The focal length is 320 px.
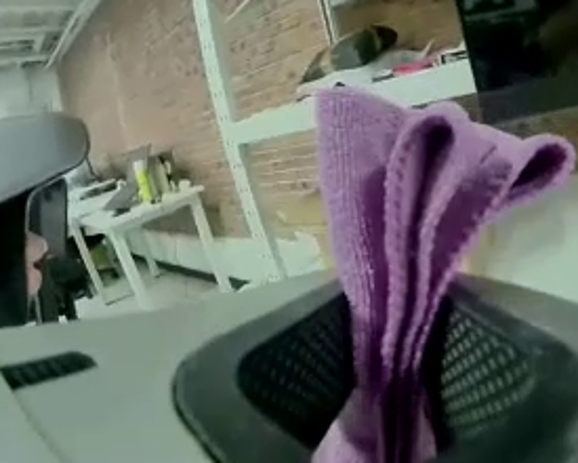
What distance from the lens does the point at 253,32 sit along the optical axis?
54.62 inches

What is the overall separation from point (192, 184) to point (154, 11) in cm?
122.2

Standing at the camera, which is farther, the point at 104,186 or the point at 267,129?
the point at 104,186

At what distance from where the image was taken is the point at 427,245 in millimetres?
78

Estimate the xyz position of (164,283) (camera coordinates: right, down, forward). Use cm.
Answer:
(-103.0, 45.3, 283.3)

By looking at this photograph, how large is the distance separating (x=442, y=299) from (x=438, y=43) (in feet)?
3.62

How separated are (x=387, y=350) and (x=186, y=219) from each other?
98.17 inches

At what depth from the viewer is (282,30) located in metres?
1.27

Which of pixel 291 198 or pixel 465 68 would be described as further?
pixel 291 198

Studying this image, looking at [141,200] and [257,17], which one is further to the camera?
[141,200]

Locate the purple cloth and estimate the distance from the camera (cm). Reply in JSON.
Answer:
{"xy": [413, 194], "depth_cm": 7.7}

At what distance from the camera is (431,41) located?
34.20 inches

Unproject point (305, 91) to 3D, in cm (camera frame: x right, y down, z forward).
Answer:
(3.5, -40.0, 87.4)

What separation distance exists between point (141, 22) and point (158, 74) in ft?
1.48

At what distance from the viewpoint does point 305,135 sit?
4.737 ft

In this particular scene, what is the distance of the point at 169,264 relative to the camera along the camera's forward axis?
3013 millimetres

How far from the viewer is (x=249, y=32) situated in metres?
1.41

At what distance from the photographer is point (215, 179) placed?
2069mm
